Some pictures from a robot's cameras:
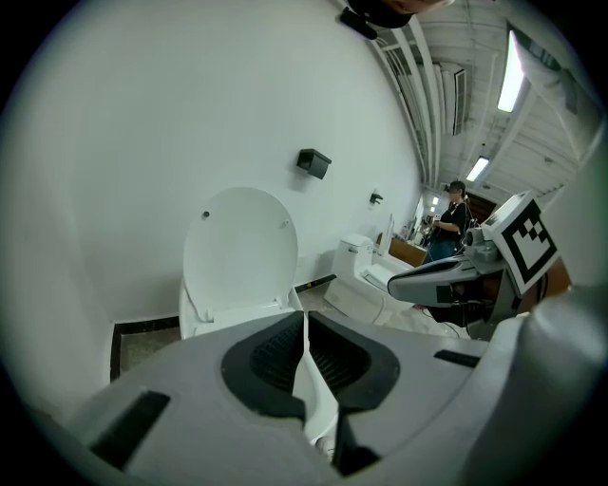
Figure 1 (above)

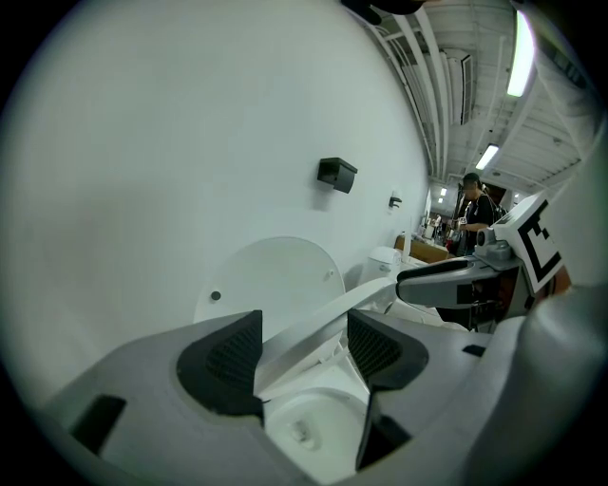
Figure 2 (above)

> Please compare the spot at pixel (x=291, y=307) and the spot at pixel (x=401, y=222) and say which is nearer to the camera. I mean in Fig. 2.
The spot at pixel (x=291, y=307).
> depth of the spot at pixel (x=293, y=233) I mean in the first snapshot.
Approximately 0.501 m.
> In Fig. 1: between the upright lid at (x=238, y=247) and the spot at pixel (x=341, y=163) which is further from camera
The spot at pixel (x=341, y=163).
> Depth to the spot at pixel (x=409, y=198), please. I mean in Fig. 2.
Approximately 1.917 m.
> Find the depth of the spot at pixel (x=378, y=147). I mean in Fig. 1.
Approximately 1.238 m.
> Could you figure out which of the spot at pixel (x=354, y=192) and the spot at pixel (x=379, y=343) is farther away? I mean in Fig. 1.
The spot at pixel (x=354, y=192).
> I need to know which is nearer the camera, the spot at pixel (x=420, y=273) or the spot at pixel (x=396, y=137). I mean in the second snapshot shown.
The spot at pixel (x=420, y=273).
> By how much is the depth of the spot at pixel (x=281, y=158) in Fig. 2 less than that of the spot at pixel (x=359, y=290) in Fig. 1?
0.547 m.
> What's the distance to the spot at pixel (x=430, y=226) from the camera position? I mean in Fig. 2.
Approximately 4.432 m.
